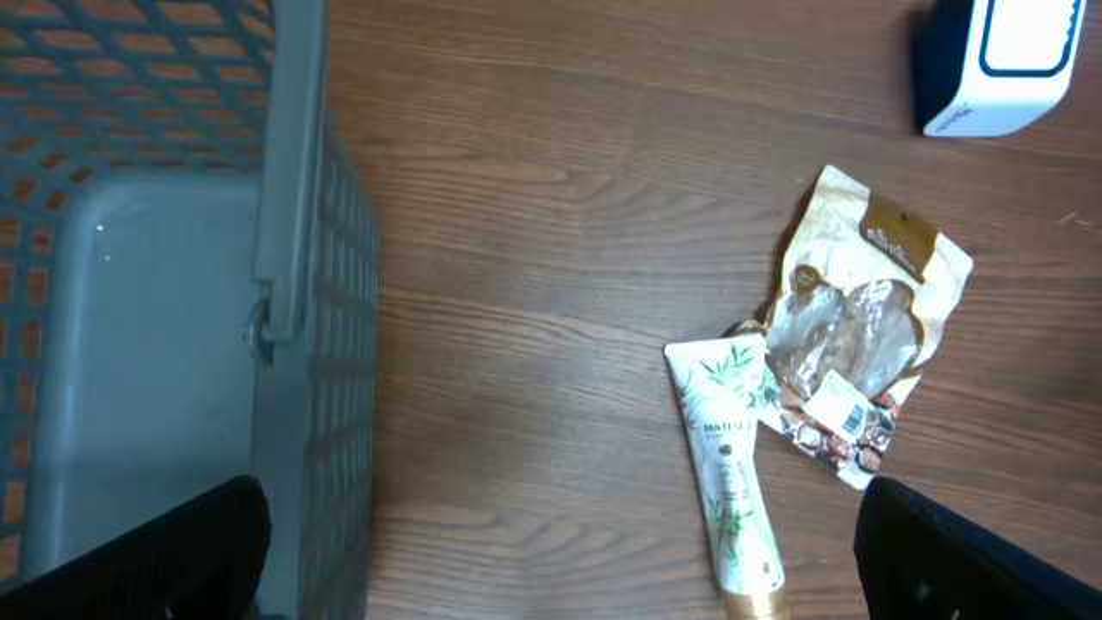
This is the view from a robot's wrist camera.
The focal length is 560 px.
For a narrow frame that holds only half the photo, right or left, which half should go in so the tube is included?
right
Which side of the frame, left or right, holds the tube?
right
